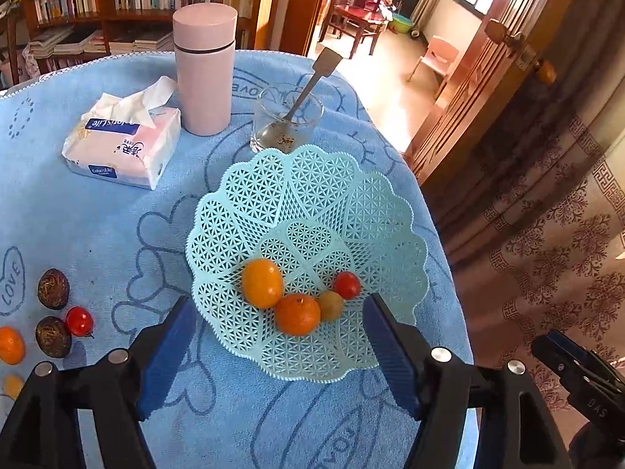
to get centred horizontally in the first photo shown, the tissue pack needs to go right.
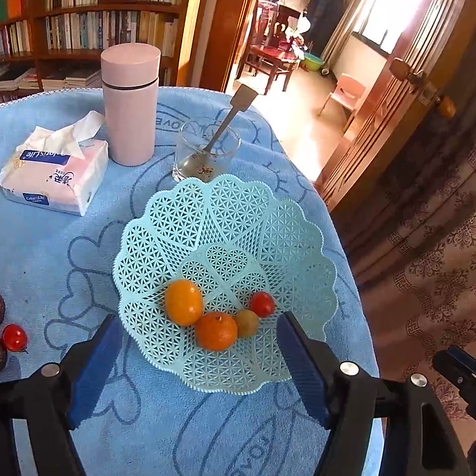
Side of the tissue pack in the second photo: left.
